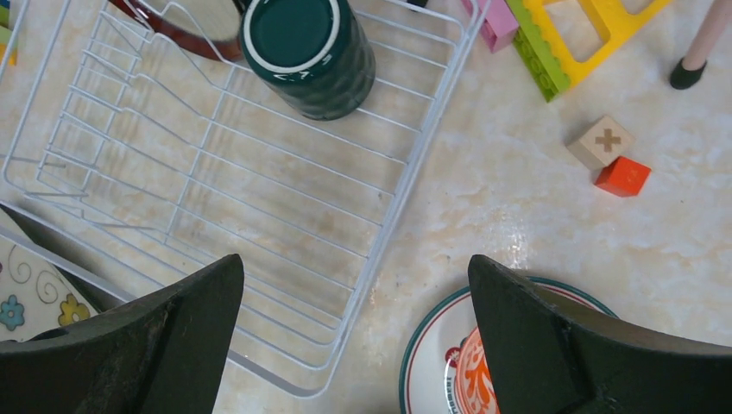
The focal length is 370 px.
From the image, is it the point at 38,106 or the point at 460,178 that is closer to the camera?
the point at 460,178

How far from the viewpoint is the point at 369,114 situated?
335mm

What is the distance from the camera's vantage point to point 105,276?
40.3 cm

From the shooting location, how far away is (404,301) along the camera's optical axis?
34.4 centimetres

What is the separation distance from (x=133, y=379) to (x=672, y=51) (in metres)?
0.421

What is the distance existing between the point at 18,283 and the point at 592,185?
597 mm

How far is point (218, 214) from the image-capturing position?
1.248 feet

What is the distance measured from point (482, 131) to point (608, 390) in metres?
0.297

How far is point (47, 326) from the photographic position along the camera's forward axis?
40.1 centimetres

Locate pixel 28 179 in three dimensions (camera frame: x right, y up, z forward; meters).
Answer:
(-0.390, 0.034, 0.426)

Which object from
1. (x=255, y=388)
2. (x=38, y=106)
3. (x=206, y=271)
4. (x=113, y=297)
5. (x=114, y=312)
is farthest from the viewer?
(x=38, y=106)

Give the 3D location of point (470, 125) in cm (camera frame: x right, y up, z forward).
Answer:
(9.5, 7.6, 33.9)

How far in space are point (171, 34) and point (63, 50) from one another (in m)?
0.163

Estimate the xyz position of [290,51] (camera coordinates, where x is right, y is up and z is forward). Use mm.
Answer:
(-51, 107, 251)

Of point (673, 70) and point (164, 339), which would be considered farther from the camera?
point (673, 70)

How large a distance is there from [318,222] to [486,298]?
0.251m

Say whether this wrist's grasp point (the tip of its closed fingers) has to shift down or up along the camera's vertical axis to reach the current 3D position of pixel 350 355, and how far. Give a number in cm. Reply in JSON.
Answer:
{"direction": "down", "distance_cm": 11.8}

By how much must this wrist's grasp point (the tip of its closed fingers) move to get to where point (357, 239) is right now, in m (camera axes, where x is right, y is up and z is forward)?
(-0.004, -0.008, 0.205)

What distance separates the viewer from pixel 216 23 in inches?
12.87

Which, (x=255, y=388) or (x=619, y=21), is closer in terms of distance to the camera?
(x=619, y=21)

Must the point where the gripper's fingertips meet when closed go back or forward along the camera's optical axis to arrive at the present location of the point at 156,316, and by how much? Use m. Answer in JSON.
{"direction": "back", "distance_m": 0.064}

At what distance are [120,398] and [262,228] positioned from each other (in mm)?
306

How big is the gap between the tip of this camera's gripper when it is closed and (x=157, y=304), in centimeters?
7.5

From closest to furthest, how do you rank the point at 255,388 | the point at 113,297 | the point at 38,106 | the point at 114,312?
the point at 114,312
the point at 255,388
the point at 113,297
the point at 38,106

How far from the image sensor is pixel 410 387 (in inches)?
12.66

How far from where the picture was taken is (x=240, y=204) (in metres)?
0.377

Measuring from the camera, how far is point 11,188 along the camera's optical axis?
0.430 m
